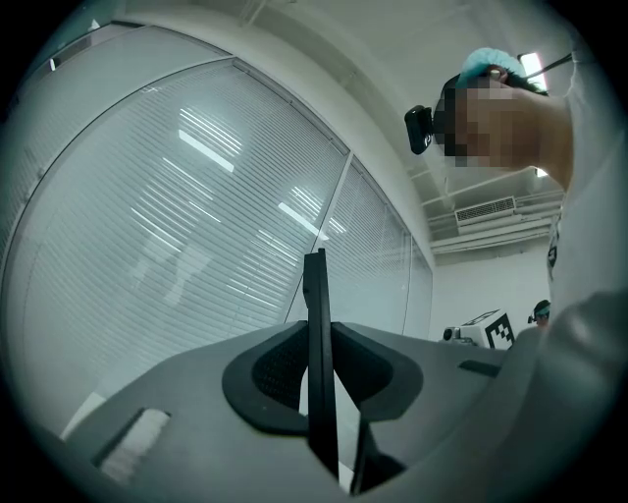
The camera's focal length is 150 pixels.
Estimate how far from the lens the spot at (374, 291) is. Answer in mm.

856 mm or so.

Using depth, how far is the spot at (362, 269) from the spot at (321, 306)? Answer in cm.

Around 76 cm.

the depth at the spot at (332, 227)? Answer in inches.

The depth is 29 in.

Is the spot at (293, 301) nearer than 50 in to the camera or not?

Yep

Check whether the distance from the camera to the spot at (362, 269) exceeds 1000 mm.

Nope

